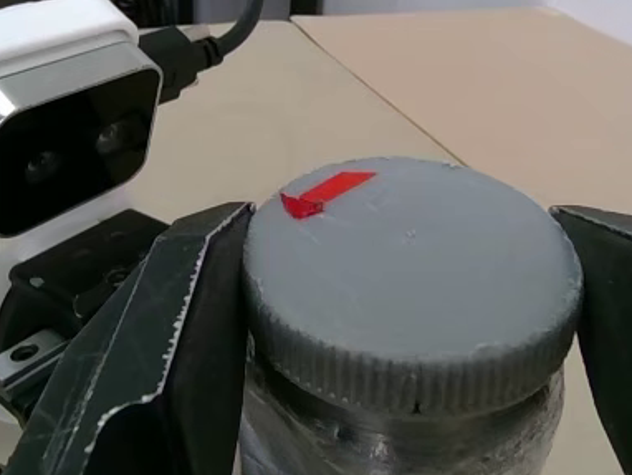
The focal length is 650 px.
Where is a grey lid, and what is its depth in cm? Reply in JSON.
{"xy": [422, 297], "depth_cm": 8.1}
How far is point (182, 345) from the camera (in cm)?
6.4
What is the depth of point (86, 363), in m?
0.063
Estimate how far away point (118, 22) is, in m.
0.149
